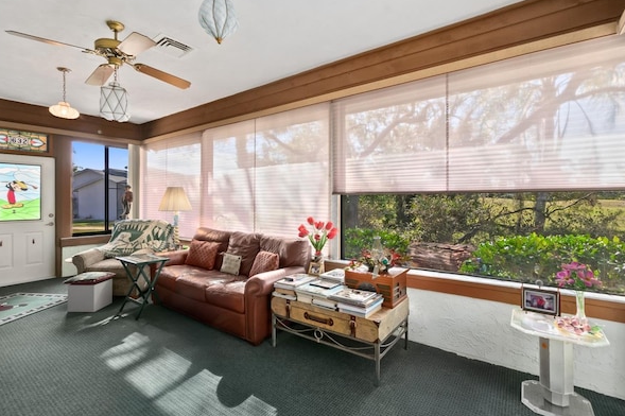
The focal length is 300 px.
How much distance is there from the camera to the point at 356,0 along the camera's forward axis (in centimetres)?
220

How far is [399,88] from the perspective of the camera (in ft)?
9.83

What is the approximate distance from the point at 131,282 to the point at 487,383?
4.23 meters

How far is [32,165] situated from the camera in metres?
5.03

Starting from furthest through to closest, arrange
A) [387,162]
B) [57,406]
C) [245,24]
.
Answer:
[387,162] → [245,24] → [57,406]

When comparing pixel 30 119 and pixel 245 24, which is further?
pixel 30 119

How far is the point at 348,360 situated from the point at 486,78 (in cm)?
271

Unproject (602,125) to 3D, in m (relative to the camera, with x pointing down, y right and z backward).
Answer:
(-0.59, 2.09, -2.11)

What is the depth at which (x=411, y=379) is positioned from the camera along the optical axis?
2.32 meters

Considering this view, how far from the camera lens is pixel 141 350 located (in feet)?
9.13

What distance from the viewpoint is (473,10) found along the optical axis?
7.53 ft

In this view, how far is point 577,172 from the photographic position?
2192 mm

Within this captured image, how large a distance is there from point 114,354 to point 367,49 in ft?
12.0

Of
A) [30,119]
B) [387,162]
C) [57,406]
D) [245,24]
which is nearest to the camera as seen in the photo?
[57,406]

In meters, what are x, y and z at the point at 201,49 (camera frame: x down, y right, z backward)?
(-1.57, -1.10, -2.96)

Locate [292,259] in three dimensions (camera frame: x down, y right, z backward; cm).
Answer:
(58, -22, -342)

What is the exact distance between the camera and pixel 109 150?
6.09 m

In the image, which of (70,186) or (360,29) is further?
(70,186)

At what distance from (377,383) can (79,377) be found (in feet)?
7.42

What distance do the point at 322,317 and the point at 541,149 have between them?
2214 mm

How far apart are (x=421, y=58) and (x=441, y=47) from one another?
0.18m

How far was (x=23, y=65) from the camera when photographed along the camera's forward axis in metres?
3.36

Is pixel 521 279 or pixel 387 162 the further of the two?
pixel 387 162
